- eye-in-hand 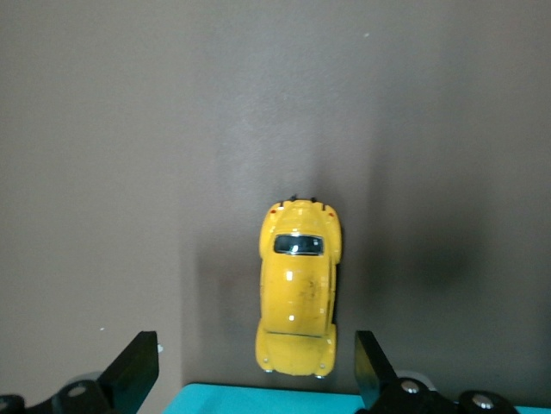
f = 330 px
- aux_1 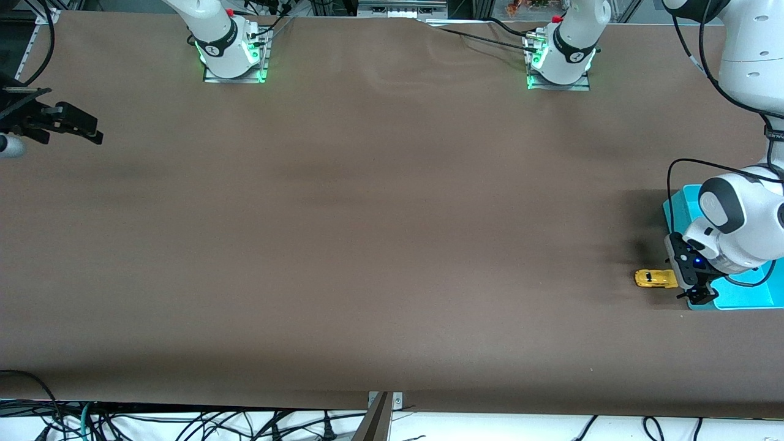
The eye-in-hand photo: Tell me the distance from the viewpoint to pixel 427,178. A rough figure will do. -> 7in
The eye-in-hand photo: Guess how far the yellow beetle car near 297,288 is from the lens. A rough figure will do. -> 6in
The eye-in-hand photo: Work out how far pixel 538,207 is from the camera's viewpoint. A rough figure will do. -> 7in
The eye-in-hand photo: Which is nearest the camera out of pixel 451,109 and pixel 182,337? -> pixel 451,109
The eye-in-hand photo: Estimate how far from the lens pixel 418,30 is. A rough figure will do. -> 7in
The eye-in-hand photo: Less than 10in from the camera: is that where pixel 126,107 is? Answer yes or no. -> yes
